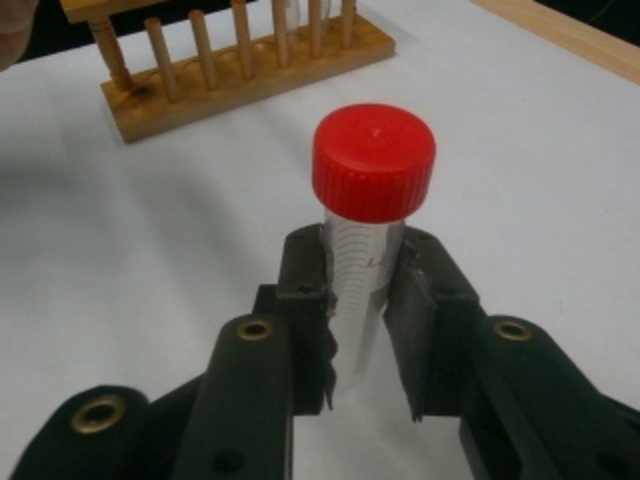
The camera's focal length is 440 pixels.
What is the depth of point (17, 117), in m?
0.35
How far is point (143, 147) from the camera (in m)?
0.32
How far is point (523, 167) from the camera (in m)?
0.29
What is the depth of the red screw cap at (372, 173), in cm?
6.3
